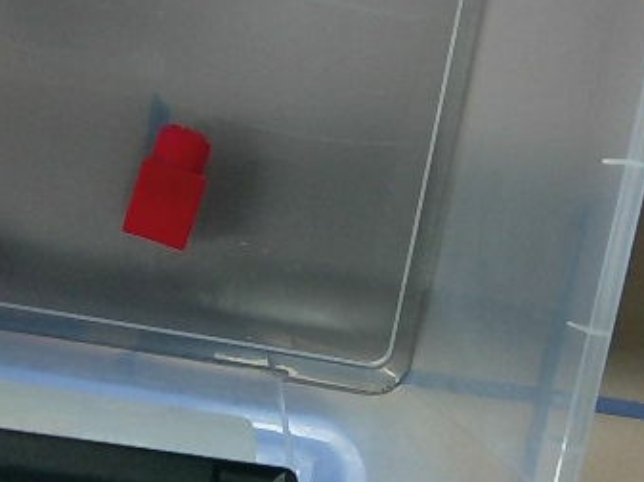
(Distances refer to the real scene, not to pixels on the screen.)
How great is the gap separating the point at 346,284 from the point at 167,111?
0.430 feet

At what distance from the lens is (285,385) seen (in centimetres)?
47.6

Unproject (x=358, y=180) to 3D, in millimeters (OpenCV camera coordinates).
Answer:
(20, -32, 478)

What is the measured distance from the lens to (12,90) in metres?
0.448

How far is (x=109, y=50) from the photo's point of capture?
0.453 m

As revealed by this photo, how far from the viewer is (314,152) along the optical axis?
47.3 cm

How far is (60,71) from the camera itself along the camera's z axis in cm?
45.1

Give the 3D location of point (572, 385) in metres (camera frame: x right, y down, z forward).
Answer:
(0.096, 0.055, 0.334)

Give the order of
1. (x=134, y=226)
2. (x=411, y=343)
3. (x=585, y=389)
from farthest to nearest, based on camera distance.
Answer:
(x=411, y=343) → (x=134, y=226) → (x=585, y=389)

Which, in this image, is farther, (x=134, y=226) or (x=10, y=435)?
(x=134, y=226)

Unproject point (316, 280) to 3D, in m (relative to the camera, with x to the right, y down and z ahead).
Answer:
(-0.003, 0.021, 0.480)

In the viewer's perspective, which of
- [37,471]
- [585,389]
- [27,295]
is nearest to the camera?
[37,471]

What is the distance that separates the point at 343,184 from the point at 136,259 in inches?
4.56

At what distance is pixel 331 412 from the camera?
1.470 ft

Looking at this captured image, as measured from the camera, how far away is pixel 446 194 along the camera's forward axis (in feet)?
1.594

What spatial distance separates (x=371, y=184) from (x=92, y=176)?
0.146m

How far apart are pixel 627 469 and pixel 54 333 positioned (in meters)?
0.338

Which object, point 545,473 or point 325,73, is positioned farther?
point 325,73

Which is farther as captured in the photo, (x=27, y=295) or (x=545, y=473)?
(x=27, y=295)

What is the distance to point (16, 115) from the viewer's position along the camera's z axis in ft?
1.476

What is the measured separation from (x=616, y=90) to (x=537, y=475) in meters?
0.154

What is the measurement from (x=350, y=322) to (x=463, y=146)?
0.114 metres

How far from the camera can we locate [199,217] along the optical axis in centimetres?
46.7
